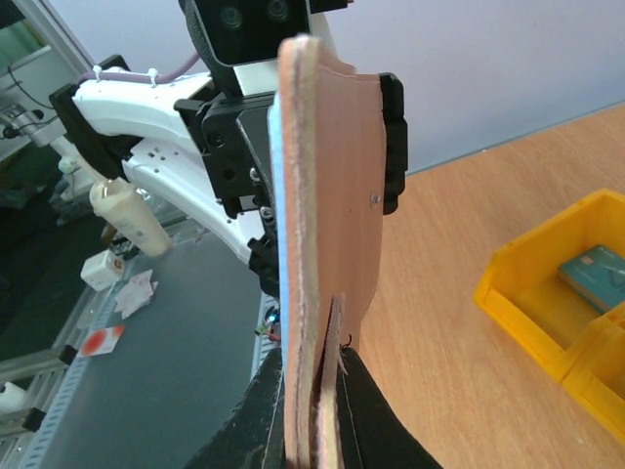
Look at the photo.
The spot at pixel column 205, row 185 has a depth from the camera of 0.47 meters.
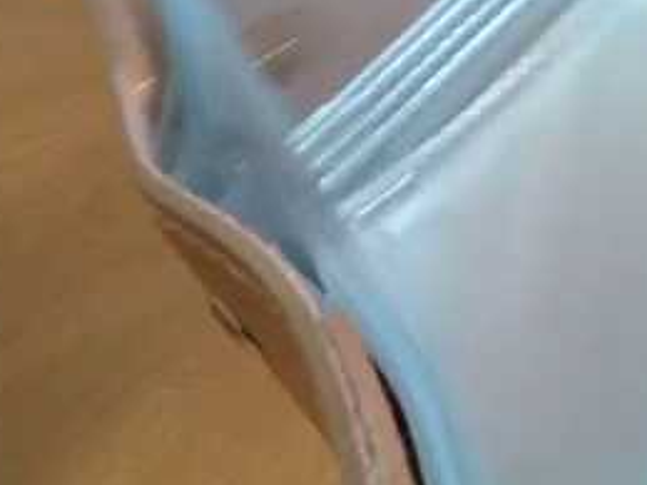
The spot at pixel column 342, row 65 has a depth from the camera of 0.71 meters.
